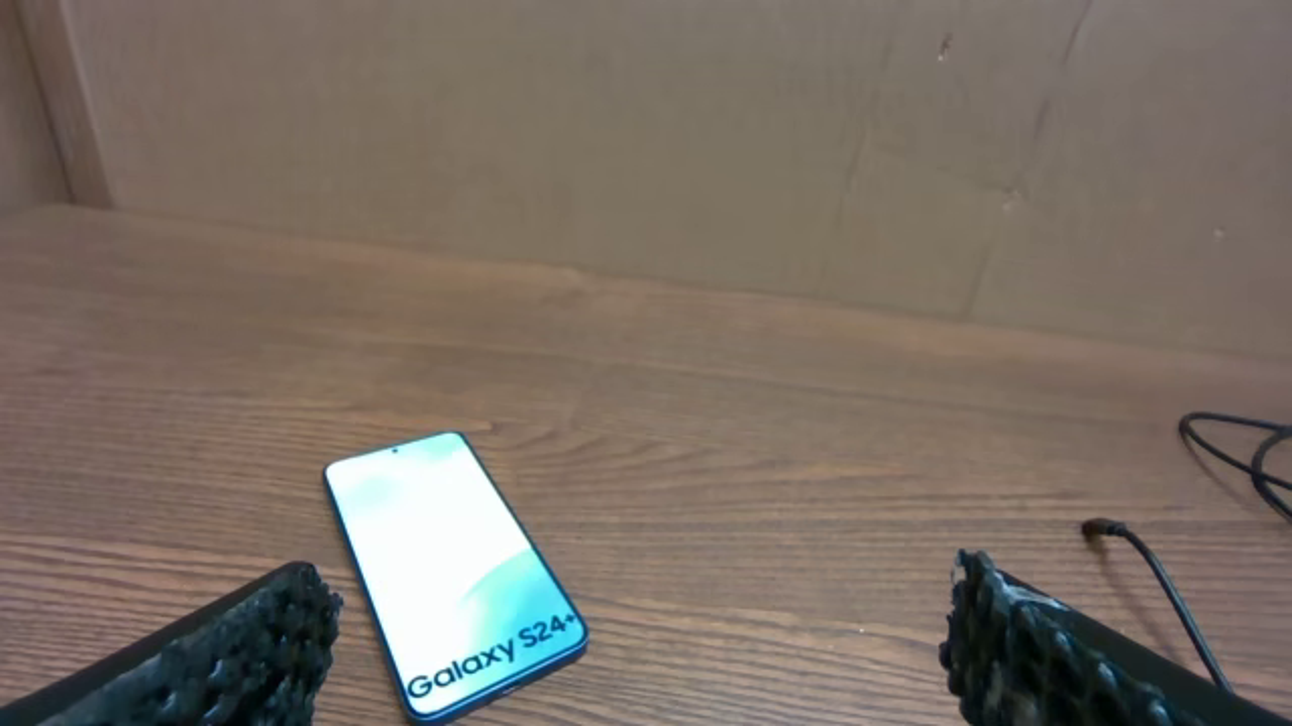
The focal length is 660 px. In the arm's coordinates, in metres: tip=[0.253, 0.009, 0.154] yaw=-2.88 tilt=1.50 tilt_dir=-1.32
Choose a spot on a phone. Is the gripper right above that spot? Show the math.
Phone: at (455, 571)
Spot straight below the gripper: below the picture
Gap right in the picture ~ -0.063 m
Gap up in the picture ~ 0.140 m
Picture right, in the arm's axes = (cos(yaw), sin(yaw)) = (cos(-2.88), sin(-2.88)) = (-0.966, -0.259)
Picture up, in the arm's axes = (-sin(yaw), cos(yaw)) = (0.259, -0.966)
Move = gap right * picture right + gap up * picture up = -0.063 * (-0.966, -0.259) + 0.140 * (0.259, -0.966) = (0.097, -0.119) m
New position = tip + move = (0.253, 0.009) + (0.097, -0.119) = (0.350, -0.110) m
Length of the move = sqrt(0.097**2 + (-0.119)**2) = 0.154 m
Lined up (within 0.02 m)? 0.154 >= 0.02, so no
